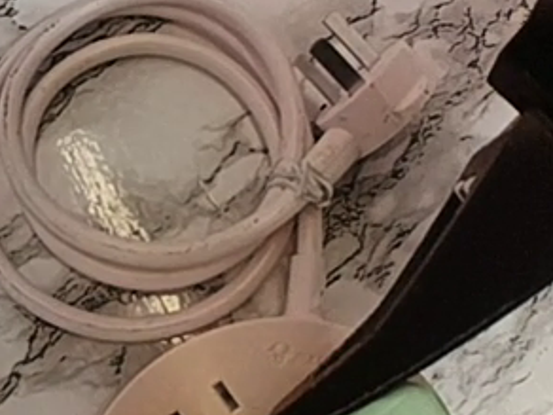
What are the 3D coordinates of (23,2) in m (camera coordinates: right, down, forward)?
(-0.085, -0.070, 0.198)

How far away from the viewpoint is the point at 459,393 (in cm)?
18.9

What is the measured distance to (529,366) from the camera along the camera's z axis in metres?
0.195

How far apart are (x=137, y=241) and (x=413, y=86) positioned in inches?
3.96

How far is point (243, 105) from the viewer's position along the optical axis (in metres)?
0.201

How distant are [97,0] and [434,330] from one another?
0.157 m

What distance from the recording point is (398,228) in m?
0.199

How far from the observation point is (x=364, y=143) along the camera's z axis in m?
0.201

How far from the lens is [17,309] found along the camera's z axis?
0.173 metres

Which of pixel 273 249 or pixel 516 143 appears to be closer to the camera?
pixel 516 143

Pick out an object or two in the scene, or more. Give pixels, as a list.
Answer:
- coiled cable (131, 150)

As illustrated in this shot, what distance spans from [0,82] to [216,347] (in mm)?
111

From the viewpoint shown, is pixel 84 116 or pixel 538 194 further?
pixel 84 116

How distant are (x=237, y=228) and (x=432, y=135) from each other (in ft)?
0.246

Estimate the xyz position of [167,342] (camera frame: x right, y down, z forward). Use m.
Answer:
(-0.030, 0.039, 0.178)

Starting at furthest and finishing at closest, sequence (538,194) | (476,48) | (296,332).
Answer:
(476,48)
(296,332)
(538,194)

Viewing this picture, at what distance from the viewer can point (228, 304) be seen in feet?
0.596

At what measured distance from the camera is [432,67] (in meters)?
0.218
